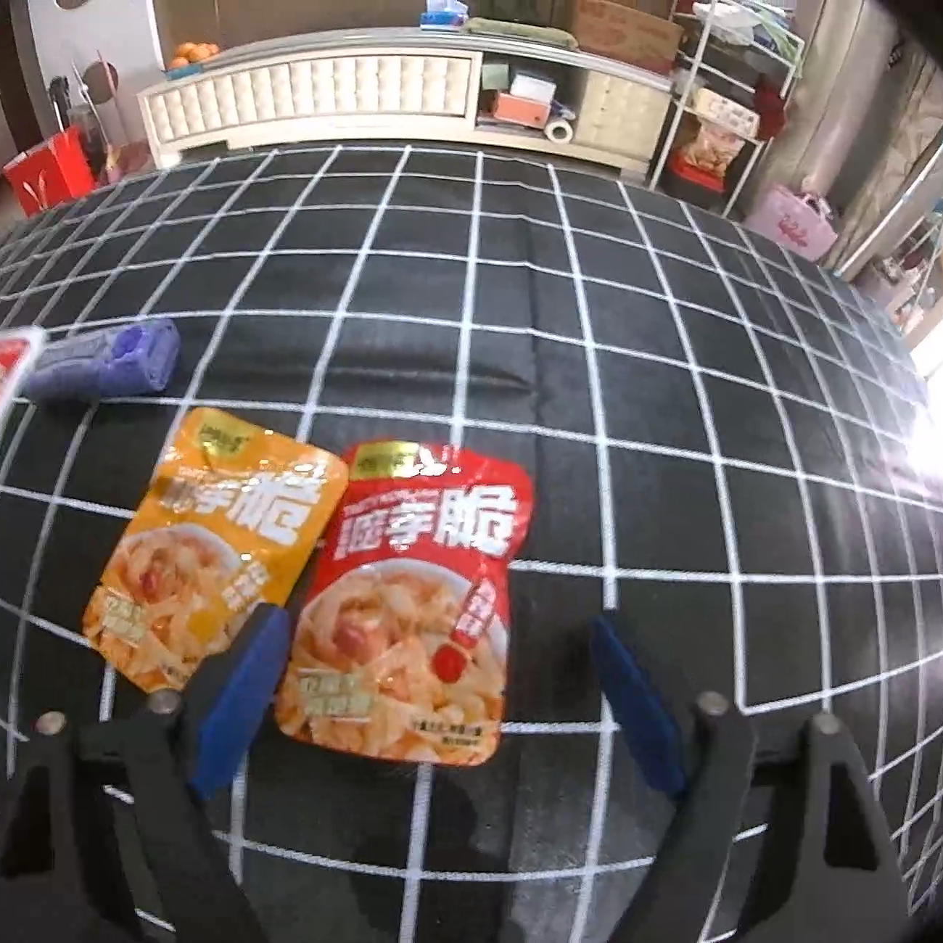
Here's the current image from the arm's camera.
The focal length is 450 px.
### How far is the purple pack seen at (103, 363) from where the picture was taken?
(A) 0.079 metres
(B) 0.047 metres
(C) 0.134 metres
C

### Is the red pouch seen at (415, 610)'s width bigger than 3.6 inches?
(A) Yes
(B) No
B

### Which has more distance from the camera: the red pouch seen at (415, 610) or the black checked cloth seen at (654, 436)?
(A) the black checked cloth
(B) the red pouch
A

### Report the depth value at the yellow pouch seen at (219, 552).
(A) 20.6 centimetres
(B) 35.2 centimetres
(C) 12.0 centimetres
C

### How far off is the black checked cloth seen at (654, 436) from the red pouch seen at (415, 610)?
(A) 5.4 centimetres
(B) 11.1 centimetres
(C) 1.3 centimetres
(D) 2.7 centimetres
B

